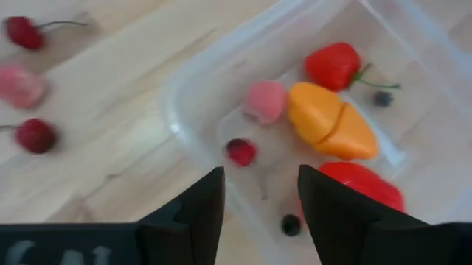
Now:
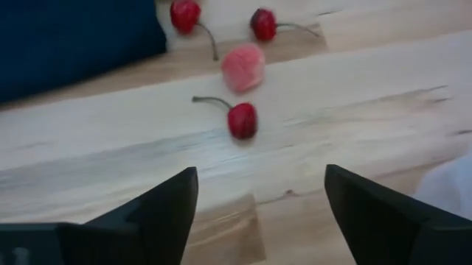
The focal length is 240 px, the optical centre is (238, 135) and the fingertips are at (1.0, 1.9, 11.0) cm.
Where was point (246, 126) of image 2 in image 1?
[36, 139]
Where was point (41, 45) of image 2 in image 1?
out of view
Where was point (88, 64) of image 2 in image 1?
out of view
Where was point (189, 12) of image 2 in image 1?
out of view
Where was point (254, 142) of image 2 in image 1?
[61, 147]
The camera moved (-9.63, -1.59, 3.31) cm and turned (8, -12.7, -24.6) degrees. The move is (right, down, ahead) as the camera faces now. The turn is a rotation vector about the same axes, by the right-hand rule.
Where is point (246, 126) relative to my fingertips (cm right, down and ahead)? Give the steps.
Match in image 1: (36, 139)
Lens distortion: small
Without the rotation = (36, 139) rotated by (-8, 12.7, 24.6) degrees = (121, 107)
Shift in x = 121 - 246 = -125 px
Pixels from centre = 121 - 238 = -117 px
Depth = (focal length × move right - pixels from centre × move ahead) / shift = (240 × (-9.63) - (-117) × 3.31) / (-125) = (-2311.2 - (-387.27)) / (-125) = -1923.93 / (-125) = 15.4 cm
Right of the camera = (x - centre x) × depth / focal length = (246 - 238) × 15.4 / 240 = 0.5 cm
Down from the camera = (y - centre y) × depth / focal length = (126 - 135) × 15.4 / 240 = -0.6 cm
Offset = (right, down, depth) - fingertips = (0.5, -0.6, 15.4) - (1.0, 1.9, 11.0) = (-0.5, -2.5, 4.4) cm
Between the fingers? no
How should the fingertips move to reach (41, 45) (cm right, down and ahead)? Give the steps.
Match in image 1: out of view, so can't triangulate
Depth ≈ 16.2 cm
Right of the camera ≈ -13.5 cm
Down from the camera ≈ -6.2 cm
Offset = (right, down, depth) - fingertips = (-13.5, -6.2, 16.2) - (1.0, 1.9, 11.0) = (-14.5, -8.1, 5.2) cm
Between the fingers? no
